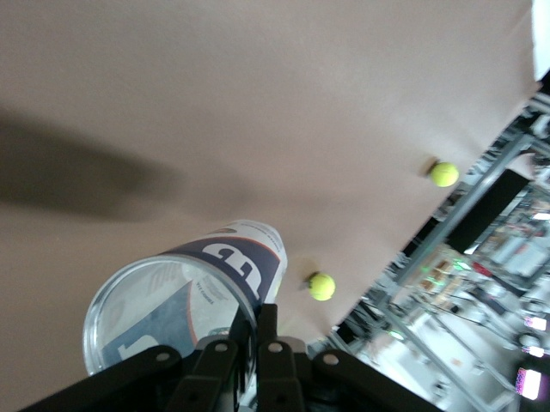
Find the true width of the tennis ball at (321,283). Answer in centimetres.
6.7
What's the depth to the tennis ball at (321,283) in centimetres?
82.6
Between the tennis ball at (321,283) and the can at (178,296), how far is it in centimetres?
67.0
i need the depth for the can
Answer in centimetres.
19.2
